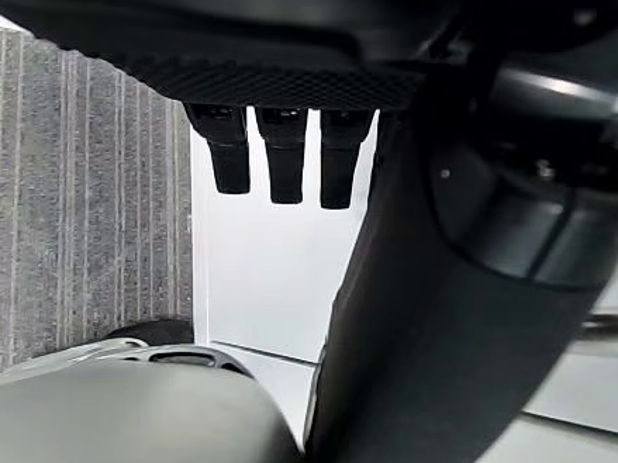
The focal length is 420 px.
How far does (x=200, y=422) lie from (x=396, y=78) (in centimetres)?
7.3

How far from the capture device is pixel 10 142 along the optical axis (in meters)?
0.652

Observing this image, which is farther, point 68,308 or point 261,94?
point 68,308

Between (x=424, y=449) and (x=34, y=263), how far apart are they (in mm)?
720

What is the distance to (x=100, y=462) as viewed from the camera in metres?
0.071

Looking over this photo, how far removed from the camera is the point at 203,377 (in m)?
0.096

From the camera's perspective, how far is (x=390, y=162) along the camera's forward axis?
5.3 centimetres

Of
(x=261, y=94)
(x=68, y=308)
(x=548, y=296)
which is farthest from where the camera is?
(x=68, y=308)

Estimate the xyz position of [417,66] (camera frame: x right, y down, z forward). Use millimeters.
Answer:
(13, -20, 51)

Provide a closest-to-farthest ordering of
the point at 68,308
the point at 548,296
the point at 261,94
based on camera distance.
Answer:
the point at 548,296
the point at 261,94
the point at 68,308

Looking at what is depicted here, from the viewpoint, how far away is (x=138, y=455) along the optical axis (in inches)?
2.91

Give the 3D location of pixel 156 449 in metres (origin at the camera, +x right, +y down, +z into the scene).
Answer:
(-0.027, 0.039, 0.076)

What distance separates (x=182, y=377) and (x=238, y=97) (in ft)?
0.200

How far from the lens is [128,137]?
28.73 inches

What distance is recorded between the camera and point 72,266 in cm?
66.7

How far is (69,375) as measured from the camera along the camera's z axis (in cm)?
9.3

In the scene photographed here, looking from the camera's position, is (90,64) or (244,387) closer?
(244,387)

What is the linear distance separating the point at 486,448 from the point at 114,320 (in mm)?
712

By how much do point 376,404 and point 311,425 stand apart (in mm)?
23

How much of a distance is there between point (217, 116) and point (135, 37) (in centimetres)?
6.6

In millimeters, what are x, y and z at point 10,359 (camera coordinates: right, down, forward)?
(-427, 184, 618)

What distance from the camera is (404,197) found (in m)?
0.050

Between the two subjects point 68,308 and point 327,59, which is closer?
point 327,59
